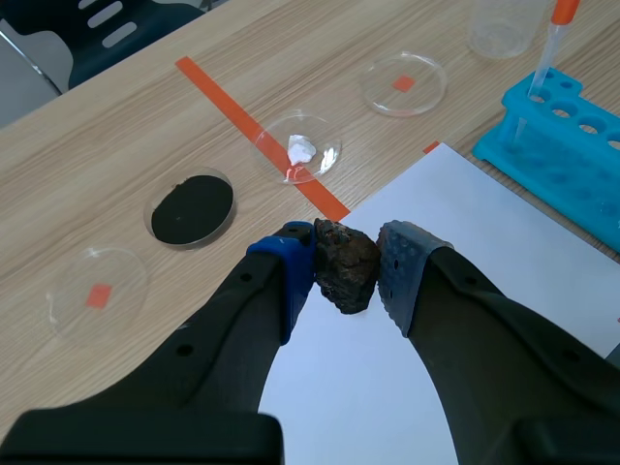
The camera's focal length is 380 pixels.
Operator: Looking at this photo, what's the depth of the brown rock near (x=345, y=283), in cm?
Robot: 13.8 cm
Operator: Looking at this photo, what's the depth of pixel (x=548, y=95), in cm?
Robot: 28.8 cm
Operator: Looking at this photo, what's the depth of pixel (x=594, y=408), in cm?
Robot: 6.2 cm
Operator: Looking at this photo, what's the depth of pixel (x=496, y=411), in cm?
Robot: 8.5 cm
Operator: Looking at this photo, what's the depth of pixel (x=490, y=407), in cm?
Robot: 8.7 cm
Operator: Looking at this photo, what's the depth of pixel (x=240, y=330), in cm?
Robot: 8.7 cm
